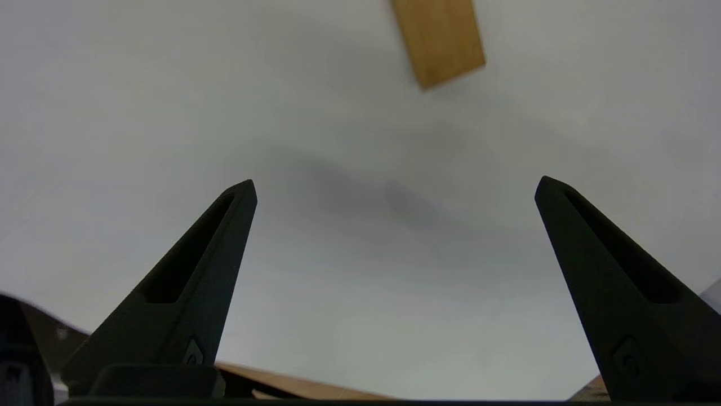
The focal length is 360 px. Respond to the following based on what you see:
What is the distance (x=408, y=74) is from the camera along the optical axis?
7.85 inches

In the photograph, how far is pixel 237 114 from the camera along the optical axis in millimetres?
204

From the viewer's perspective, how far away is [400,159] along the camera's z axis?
224 millimetres

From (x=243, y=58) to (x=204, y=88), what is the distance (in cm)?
2.7

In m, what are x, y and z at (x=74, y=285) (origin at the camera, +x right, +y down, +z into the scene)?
(-0.200, 0.055, 0.250)

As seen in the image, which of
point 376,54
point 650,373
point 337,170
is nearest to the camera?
point 650,373

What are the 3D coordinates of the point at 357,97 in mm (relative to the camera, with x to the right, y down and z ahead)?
(-3, -61, 204)

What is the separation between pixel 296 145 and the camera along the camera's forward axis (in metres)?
0.216

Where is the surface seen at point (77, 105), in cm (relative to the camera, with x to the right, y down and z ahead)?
(-15.4, -5.5, 19.6)

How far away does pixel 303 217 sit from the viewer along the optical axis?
24.0cm

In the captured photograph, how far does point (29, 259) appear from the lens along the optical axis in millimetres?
239

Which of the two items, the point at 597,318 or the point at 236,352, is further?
the point at 236,352

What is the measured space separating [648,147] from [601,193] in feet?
0.128

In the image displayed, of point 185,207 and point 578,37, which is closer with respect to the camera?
point 578,37

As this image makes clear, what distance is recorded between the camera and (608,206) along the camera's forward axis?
251 mm

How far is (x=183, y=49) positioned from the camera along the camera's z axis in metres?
0.186

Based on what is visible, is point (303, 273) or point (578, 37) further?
point (303, 273)

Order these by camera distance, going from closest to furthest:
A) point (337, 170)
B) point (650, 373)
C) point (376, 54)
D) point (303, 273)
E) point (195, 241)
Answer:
point (650, 373) < point (195, 241) < point (376, 54) < point (337, 170) < point (303, 273)

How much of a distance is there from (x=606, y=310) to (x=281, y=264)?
0.206m

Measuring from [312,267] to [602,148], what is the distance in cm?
20.7

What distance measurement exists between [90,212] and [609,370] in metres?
0.272

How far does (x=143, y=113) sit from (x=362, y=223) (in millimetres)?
144

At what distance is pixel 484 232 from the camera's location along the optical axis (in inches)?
9.99
